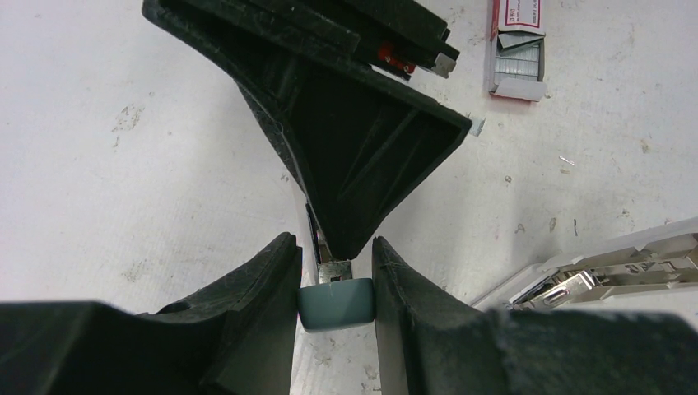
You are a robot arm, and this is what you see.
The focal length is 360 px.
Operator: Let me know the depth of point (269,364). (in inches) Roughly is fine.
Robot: 4 in
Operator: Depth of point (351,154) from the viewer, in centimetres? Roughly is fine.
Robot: 13 cm
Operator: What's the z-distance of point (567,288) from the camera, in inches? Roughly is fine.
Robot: 8 in
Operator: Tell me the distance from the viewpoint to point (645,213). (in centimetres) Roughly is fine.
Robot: 26 cm
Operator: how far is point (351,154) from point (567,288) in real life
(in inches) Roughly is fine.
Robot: 7 in
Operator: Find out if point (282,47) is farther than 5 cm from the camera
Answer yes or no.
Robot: Yes
